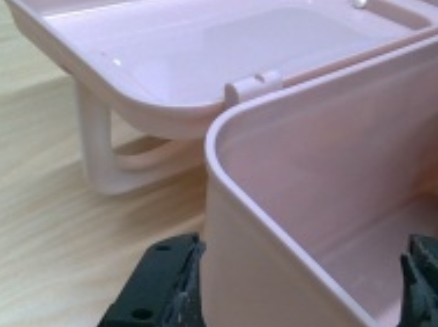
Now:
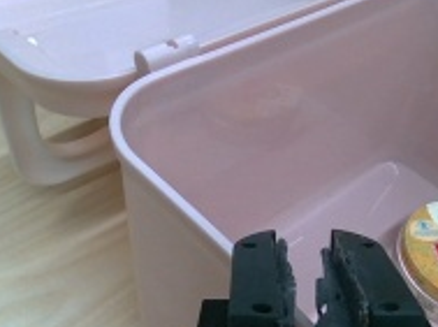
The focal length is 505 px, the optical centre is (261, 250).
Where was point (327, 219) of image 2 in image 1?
[376, 243]
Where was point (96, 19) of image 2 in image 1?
[171, 42]
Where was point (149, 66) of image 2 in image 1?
[239, 97]
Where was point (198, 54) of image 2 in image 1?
[281, 88]
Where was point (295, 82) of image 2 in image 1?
[363, 112]
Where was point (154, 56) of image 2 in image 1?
[243, 88]
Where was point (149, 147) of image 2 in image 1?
[230, 167]
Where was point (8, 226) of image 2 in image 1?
[72, 231]
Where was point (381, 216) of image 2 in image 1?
hidden
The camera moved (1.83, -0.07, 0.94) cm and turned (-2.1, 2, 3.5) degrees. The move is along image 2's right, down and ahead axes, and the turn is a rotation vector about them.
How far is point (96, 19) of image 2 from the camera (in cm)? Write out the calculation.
In image 1: (171, 42)
Lens distortion: small
Corrected for the turn = (171, 42) rotated by (2.1, -2, -3.5) degrees = (138, 25)
Disparity in x = 138 - 96 = 42 px
Pixels from centre = 138 - 261 = -123 px
Depth = (focal length · move right - pixels from centre · move ahead) / disparity = (505 · 1.83 - (-123) · 0.94) / 42 = (924.15 - (-115.62)) / 42 = 1039.77 / 42 = 24.8 cm
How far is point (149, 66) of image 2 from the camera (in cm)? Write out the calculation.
In image 1: (239, 97)
Lens distortion: small
Corrected for the turn = (239, 97) rotated by (2.1, -2, -3.5) degrees = (211, 78)
Disparity in x = 211 - 149 = 62 px
Pixels from centre = 211 - 261 = -50 px
Depth = (focal length · move right - pixels from centre · move ahead) / disparity = (505 · 1.83 - (-50) · 0.94) / 62 = (924.15 - (-47)) / 62 = 971.15 / 62 = 15.7 cm
